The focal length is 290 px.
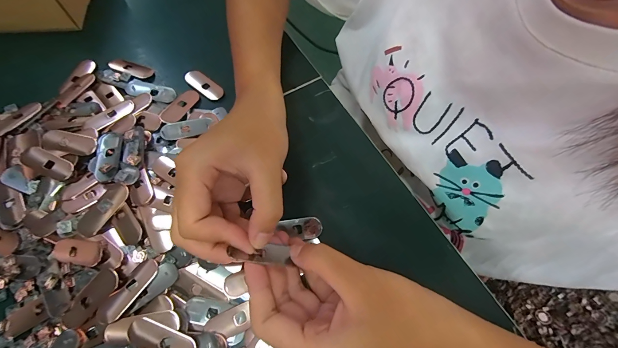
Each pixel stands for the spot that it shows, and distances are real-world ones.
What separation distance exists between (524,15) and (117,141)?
1.044 ft

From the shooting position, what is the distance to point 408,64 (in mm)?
245

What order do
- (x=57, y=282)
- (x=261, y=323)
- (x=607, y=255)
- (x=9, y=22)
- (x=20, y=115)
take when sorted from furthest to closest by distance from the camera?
(x=9, y=22)
(x=20, y=115)
(x=57, y=282)
(x=607, y=255)
(x=261, y=323)

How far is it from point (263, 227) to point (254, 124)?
0.069 metres

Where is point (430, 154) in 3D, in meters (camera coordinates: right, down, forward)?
(0.107, -0.017, 0.259)

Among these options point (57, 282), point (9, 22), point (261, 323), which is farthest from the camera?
point (9, 22)

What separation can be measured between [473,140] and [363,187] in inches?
3.93

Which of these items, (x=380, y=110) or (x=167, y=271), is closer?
(x=167, y=271)

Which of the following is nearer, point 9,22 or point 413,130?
point 413,130

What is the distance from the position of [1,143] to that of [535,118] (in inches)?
17.21

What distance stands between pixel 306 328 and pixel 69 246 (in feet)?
0.675

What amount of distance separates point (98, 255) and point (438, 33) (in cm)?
31.0

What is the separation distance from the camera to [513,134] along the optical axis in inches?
7.89

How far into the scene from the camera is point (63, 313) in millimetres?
220

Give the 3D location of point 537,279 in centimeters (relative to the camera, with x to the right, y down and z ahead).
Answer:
(18.9, 8.7, 24.4)

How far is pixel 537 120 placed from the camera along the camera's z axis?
7.23 inches

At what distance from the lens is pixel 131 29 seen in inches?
14.73

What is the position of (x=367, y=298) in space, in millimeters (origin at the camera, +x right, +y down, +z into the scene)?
(34, 72, 170)

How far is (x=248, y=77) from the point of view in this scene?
0.239m

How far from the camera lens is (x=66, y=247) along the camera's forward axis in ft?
0.779

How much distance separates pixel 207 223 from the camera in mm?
179

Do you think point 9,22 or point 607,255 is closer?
point 607,255

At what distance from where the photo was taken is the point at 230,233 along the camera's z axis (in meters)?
0.186
